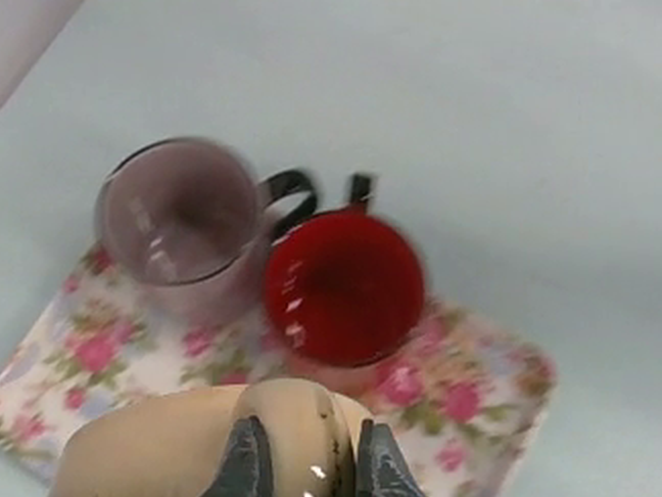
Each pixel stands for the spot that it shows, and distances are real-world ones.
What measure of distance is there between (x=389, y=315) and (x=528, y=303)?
0.325ft

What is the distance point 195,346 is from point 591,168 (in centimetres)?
28.6

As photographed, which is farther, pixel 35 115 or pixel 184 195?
pixel 35 115

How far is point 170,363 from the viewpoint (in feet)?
1.619

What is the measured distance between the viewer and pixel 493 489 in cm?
45.4

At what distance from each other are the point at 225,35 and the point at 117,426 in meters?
0.475

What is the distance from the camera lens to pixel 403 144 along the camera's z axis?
55.2 centimetres

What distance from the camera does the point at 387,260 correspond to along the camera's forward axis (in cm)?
45.3

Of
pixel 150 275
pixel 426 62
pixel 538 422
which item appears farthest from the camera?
pixel 426 62

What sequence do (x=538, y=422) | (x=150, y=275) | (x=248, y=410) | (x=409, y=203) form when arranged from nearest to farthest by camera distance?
(x=248, y=410) < (x=538, y=422) < (x=150, y=275) < (x=409, y=203)

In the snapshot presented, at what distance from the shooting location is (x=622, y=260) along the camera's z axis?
0.516m

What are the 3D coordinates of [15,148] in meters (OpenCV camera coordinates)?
(-0.216, -0.068, 0.558)

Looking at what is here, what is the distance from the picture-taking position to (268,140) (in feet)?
1.824

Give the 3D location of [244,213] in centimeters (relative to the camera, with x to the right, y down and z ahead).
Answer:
(-5.3, -2.0, 49.3)

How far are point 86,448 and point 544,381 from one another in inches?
14.64

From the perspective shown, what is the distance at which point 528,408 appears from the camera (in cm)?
47.6

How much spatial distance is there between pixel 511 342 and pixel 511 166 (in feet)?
0.409

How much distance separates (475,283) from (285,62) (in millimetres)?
207

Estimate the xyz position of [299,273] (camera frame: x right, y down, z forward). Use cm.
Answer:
(-1.8, 1.5, 46.1)

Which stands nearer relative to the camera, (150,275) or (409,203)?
(150,275)

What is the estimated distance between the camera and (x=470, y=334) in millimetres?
495

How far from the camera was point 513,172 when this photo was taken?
54.2 cm

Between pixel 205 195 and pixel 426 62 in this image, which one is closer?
pixel 205 195
